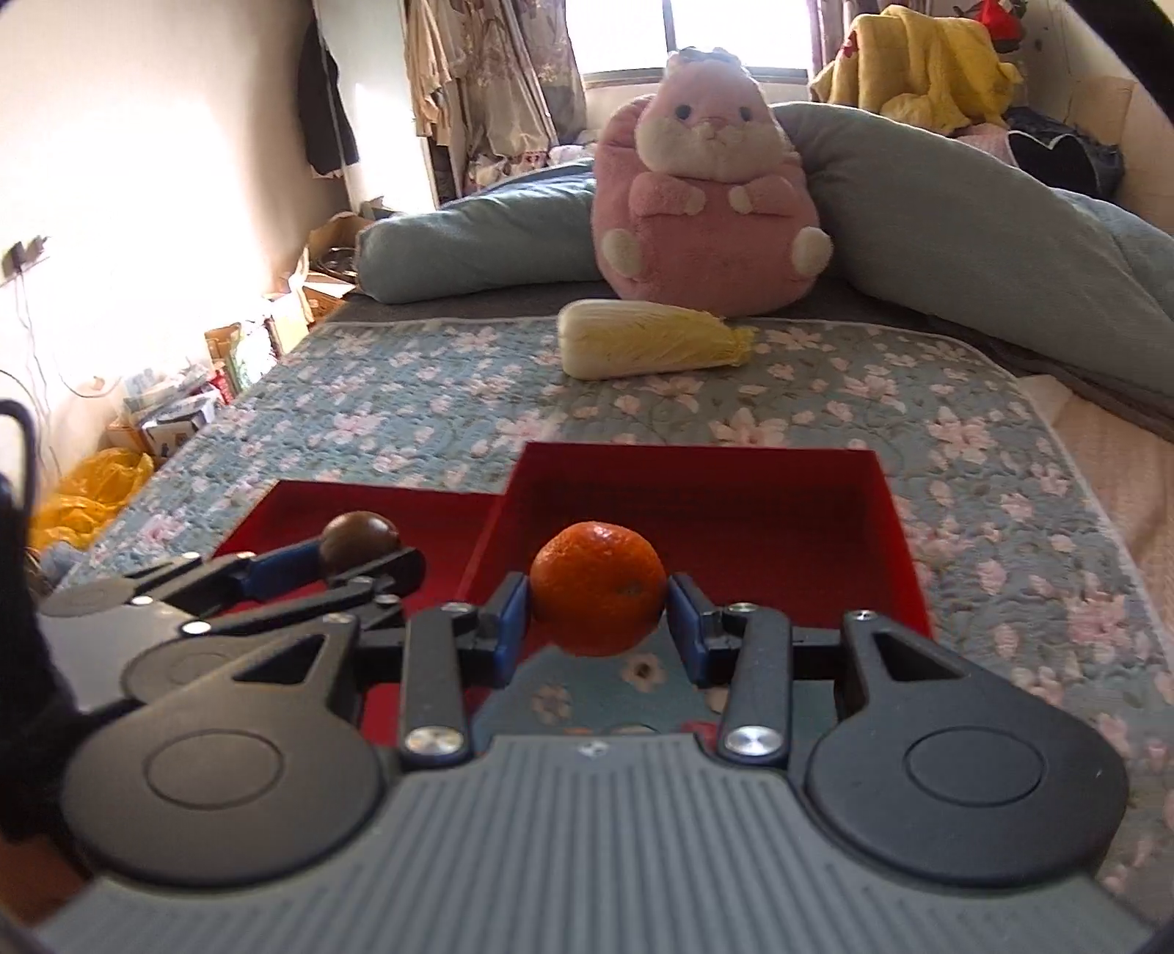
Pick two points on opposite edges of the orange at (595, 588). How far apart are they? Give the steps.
Real size ≈ 3.4 cm
Edges: (530, 588), (667, 588)
Apparent size = 667 - 530 = 137 px
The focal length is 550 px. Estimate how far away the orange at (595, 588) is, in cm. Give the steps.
Depth = focal length · real size / apparent size = 550 · 3.4 / 137 = 13.6 cm
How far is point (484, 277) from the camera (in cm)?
81.0
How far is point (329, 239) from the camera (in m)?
1.928
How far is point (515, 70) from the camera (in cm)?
188.4
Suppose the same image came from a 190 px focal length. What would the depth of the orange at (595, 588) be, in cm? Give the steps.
Depth = focal length · real size / apparent size = 190 · 3.4 / 137 = 4.7 cm
